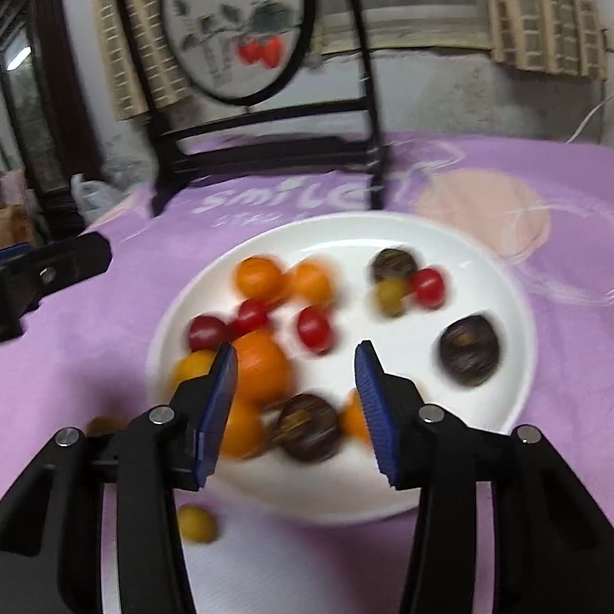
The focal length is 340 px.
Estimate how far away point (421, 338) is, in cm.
21.6
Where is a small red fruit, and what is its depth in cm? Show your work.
Location: (252, 316)
Opposite edges: (233, 321), (268, 310)
Span in pixels = √((268 - 233)² + (321 - 310)²) = 37 px
Physical span ≈ 2.5 cm
Depth = focal length · physical span / span in pixels = 340 · 2.5 / 37 = 23.0 cm
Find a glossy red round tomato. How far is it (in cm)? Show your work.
Location: (313, 326)
Opposite edges: (303, 308), (325, 352)
Span in pixels = √((325 - 303)² + (352 - 308)²) = 49 px
Physical span ≈ 3.2 cm
Depth = focal length · physical span / span in pixels = 340 · 3.2 / 49 = 22.2 cm
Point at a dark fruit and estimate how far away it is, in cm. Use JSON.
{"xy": [468, 348], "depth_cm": 17.2}
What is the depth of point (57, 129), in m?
1.090
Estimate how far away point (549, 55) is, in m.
0.495
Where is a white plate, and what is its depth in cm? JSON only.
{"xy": [344, 490], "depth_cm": 14.2}
